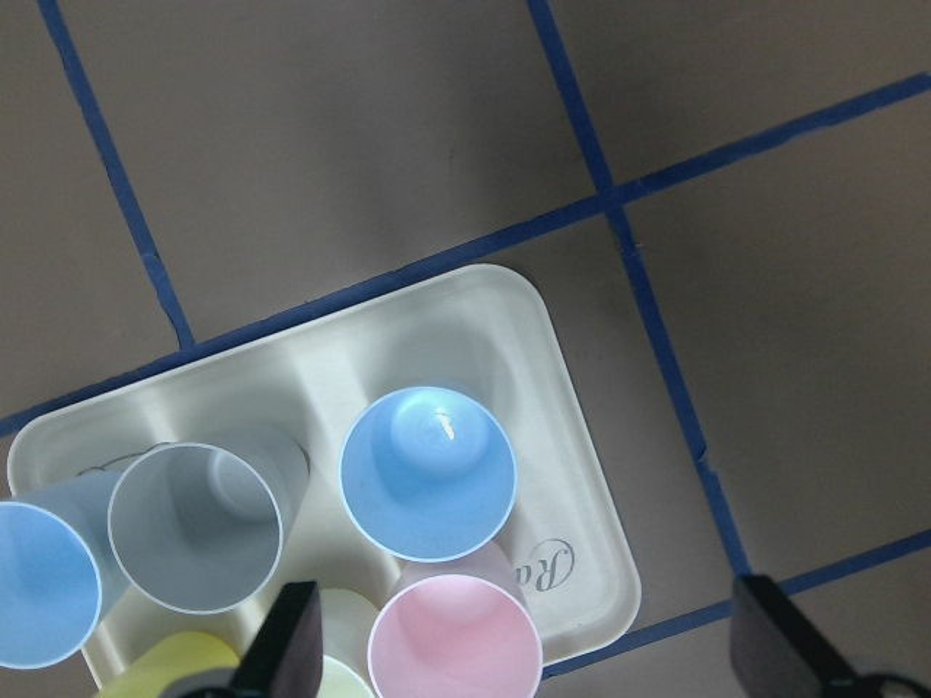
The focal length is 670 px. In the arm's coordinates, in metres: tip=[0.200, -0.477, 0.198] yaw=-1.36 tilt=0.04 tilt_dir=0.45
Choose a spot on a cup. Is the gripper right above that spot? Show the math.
Cup: pixel (428, 466)
Spot straight below the gripper: (503, 460)
Offset right in the picture ≈ -0.038 m
Offset up in the picture ≈ -0.019 m
Picture right, in the arm's axes = (cos(yaw), sin(yaw)) = (cos(-1.36), sin(-1.36)) = (0.209, -0.978)
Picture up, in the arm's axes = (-sin(yaw), cos(yaw)) = (0.978, 0.209)
Move = offset right × picture right + offset up × picture up = -0.038 × (0.209, -0.978) + (-0.019) × (0.978, 0.209) = (-0.027, 0.033) m
Target = tip + move = (0.200, -0.477) + (-0.027, 0.033) = (0.173, -0.444) m
Length of the move = √((-0.027)² + 0.033²) = 0.043 m
Lined up (within 0.02 m)? 0.043 ≥ 0.02, so no
